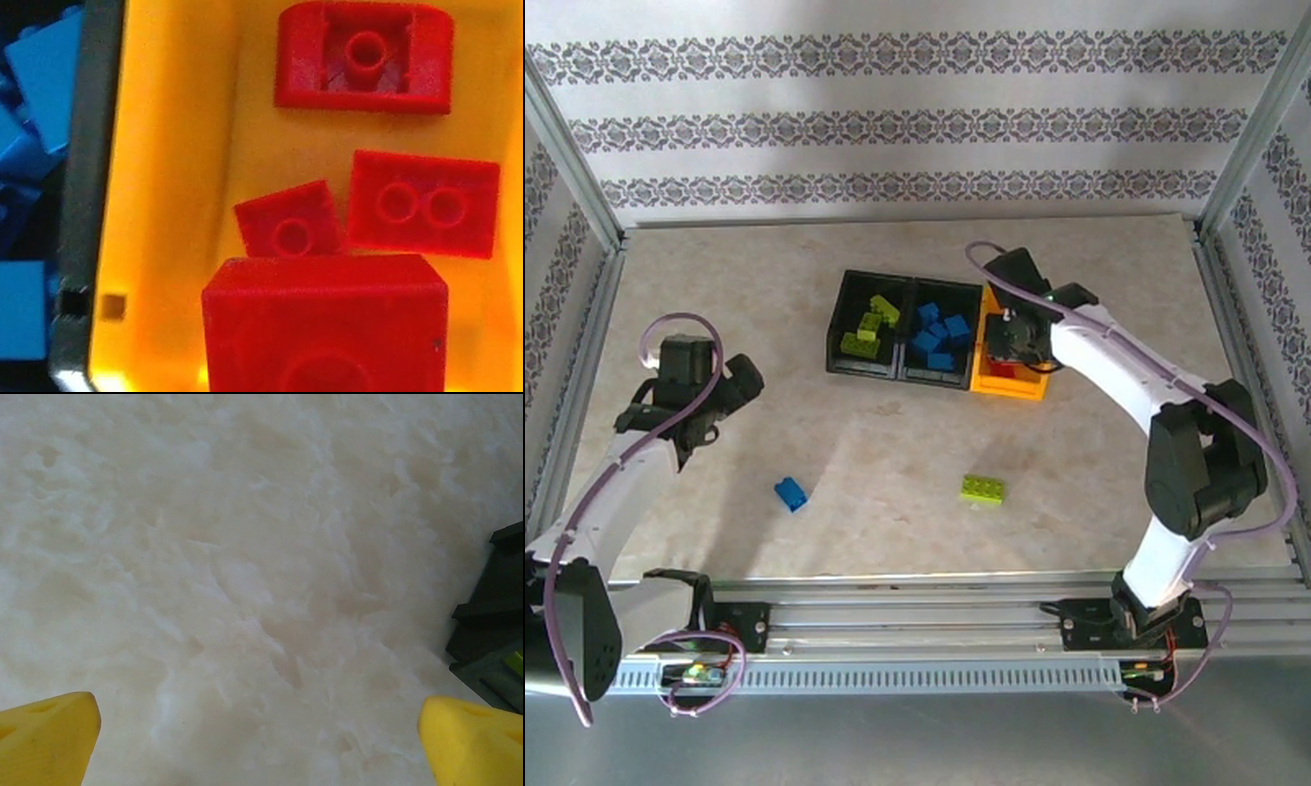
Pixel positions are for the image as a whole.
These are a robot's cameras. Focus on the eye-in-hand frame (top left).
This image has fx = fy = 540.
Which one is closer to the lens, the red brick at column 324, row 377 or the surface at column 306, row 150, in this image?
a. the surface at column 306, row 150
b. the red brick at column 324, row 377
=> b. the red brick at column 324, row 377
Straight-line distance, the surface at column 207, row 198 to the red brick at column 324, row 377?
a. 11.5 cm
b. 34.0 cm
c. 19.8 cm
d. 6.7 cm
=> a. 11.5 cm
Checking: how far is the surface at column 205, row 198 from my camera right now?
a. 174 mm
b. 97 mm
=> a. 174 mm
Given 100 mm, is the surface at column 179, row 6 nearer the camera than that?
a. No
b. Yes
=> a. No
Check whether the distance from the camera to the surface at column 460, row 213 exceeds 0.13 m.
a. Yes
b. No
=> a. Yes
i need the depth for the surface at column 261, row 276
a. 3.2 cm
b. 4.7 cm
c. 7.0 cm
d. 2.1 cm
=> c. 7.0 cm
